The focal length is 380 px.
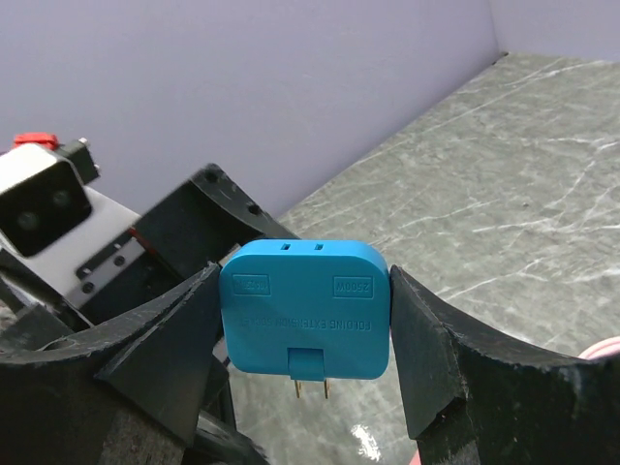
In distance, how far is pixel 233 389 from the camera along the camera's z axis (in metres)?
0.484

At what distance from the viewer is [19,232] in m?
0.178

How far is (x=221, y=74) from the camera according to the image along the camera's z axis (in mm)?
630

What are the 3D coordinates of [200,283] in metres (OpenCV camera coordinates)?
(-0.038, 0.017, 0.124)

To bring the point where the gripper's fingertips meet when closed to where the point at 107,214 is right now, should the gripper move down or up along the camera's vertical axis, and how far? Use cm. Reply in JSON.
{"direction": "up", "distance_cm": 2.7}

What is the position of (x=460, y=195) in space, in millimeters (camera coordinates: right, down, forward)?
(196, -48, 518)

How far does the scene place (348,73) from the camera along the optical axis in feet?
2.283

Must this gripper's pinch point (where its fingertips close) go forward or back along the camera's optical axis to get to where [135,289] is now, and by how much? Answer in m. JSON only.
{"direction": "forward", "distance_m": 0.060}

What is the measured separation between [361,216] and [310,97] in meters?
0.255

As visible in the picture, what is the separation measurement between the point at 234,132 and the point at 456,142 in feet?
1.244

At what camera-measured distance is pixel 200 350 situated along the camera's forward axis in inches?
4.73

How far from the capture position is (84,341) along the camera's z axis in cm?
8.0

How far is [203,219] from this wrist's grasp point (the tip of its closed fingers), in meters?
0.105

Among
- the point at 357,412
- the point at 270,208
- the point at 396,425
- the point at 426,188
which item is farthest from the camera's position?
the point at 270,208

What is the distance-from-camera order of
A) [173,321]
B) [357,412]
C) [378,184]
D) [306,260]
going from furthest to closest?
[378,184] > [357,412] > [306,260] > [173,321]

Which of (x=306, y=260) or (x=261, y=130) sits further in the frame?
(x=261, y=130)

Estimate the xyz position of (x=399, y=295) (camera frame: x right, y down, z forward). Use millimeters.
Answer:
(27, 22, 126)

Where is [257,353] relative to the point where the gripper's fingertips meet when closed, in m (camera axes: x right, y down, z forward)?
(-0.018, 0.030, 0.000)

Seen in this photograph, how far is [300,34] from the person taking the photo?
2.100ft

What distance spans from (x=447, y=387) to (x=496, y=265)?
376 millimetres

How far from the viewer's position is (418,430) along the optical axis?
102mm

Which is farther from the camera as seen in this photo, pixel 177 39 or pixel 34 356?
pixel 177 39

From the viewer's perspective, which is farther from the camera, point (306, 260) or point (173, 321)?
point (306, 260)

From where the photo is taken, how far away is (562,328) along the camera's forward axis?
336 mm

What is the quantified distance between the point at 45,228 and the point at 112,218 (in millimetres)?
33

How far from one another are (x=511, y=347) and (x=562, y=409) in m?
0.031

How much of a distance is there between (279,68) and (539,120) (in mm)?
418
